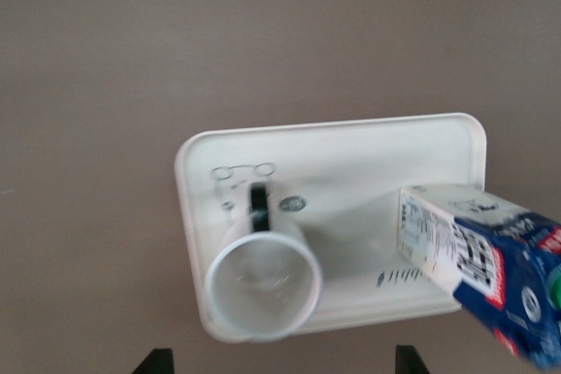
how far the milk seen at (502, 267) from gripper fingers
In inches, please.
=> 6.6
how far the cup seen at (264, 285) from gripper fingers
In inches, please.
=> 9.2
how far the tray seen at (336, 165) from gripper fingers
In inches, please.
=> 9.4
